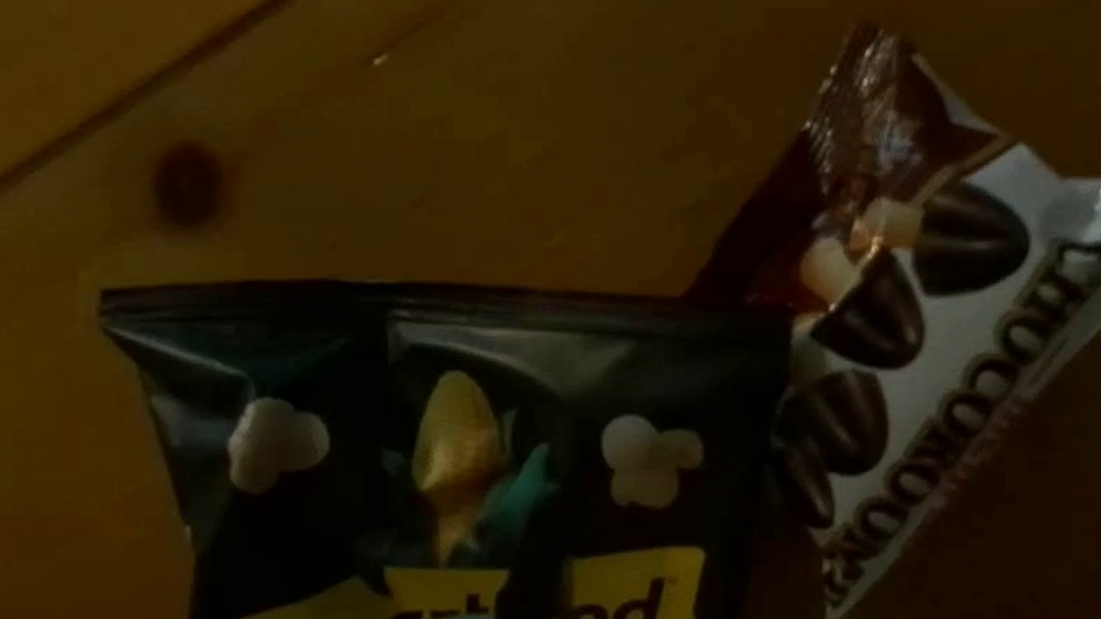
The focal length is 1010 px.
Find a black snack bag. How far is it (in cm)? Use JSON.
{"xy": [385, 414], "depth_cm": 19.1}
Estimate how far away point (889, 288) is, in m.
0.177
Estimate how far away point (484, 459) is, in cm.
19.1
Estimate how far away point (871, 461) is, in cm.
18.1
